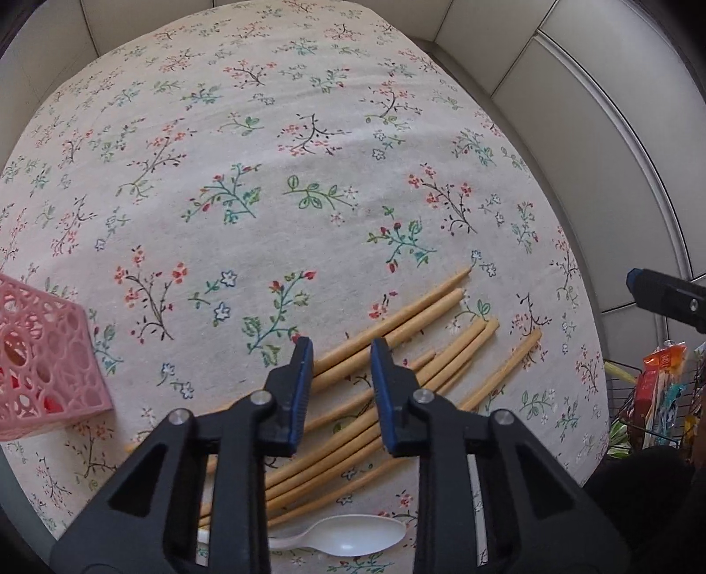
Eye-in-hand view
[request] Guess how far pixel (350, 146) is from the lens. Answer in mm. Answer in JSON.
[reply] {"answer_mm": 173}
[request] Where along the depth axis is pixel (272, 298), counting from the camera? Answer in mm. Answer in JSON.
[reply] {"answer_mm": 138}
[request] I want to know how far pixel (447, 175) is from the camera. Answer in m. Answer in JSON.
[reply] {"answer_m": 0.181}
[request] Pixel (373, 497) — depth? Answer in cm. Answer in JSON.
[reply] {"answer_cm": 11.5}
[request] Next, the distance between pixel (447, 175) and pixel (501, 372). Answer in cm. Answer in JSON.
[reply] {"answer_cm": 14.3}
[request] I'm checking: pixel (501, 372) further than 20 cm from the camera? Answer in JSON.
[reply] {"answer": false}
